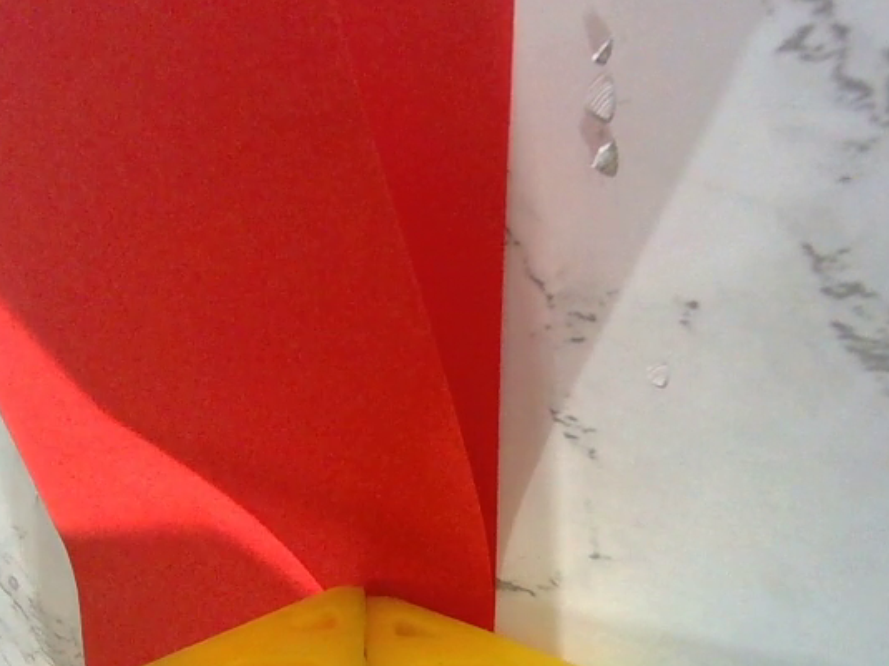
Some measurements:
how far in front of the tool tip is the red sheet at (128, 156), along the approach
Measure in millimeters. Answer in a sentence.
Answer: The red sheet at (128, 156) lies ahead of the gripper tips, along the gripper axis, by 36 mm.
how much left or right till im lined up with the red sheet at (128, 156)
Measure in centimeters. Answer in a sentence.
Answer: The side-to-side move that centers the gripper on the red sheet at (128, 156) is 3.8 cm to the left.
